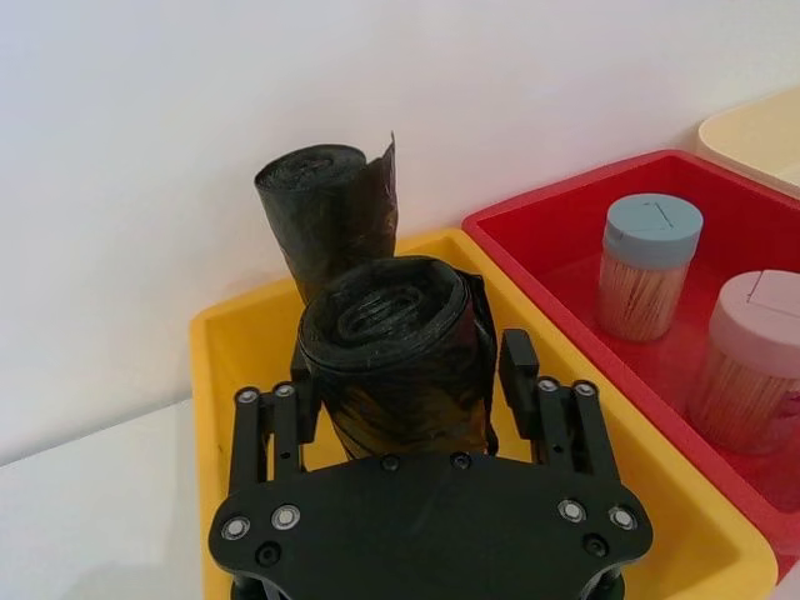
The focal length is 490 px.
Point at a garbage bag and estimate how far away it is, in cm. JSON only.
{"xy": [329, 203], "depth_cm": 18.3}
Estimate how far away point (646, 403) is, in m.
0.191
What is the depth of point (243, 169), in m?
0.274
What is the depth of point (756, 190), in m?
0.292
